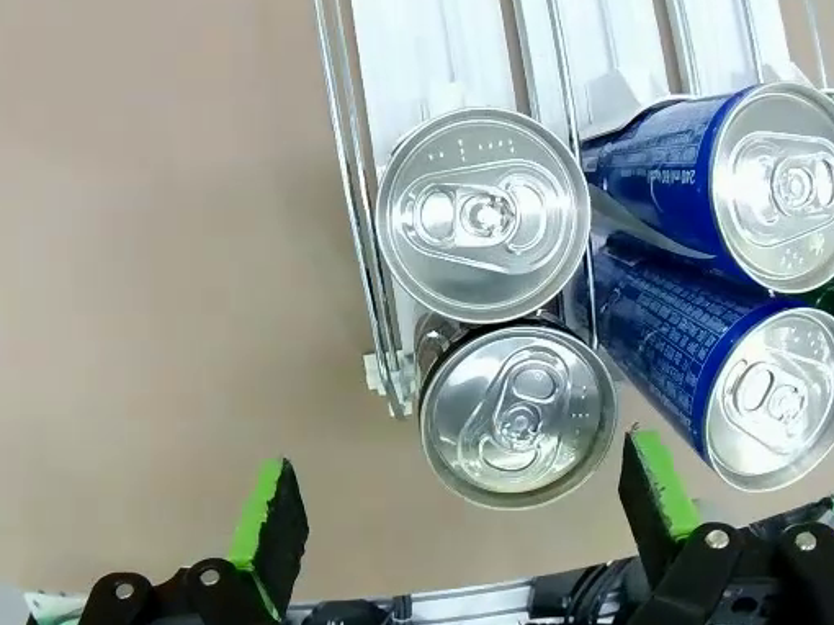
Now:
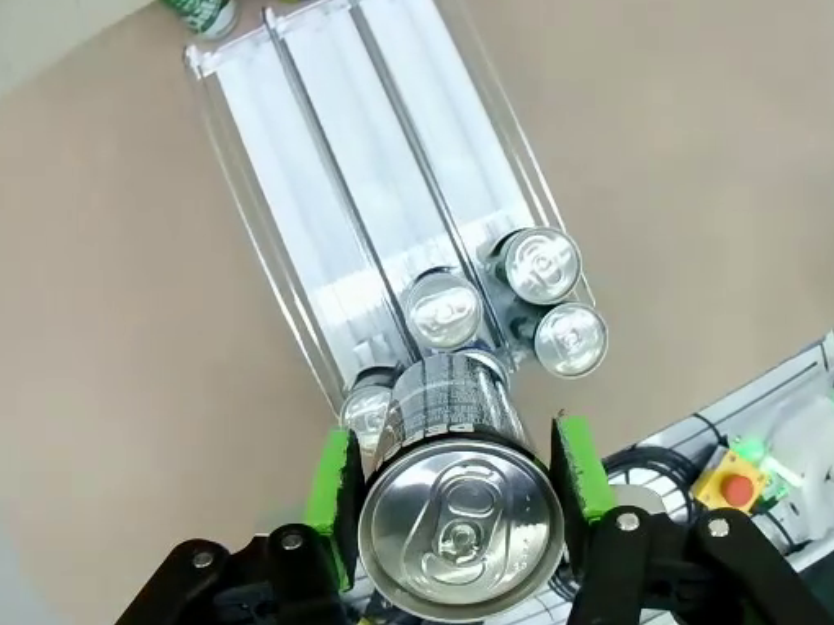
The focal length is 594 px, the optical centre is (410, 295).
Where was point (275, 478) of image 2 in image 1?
[218, 446]
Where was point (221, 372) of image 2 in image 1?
[163, 225]
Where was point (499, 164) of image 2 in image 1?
[764, 6]
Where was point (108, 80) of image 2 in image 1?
out of view
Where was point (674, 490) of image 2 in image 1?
hidden
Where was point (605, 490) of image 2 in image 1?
on the gripper
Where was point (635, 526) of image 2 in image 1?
on the gripper
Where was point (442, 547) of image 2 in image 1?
moved
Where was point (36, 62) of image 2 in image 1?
out of view
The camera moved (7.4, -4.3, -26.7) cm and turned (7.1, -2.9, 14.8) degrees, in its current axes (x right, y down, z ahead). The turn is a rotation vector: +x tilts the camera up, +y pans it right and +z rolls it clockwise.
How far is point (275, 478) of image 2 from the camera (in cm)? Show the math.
Same point in image 1: (218, 446)
Lens distortion: too large to triangulate
Depth ≈ 54.6 cm
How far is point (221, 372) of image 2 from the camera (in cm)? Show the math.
Same point in image 1: (163, 225)
Lens distortion: too large to triangulate
Depth ≈ 53.8 cm
